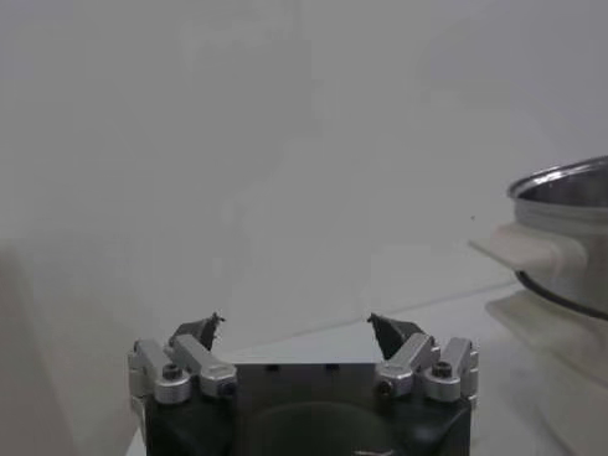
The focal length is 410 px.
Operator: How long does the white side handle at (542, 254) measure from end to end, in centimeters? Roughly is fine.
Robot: 7 cm
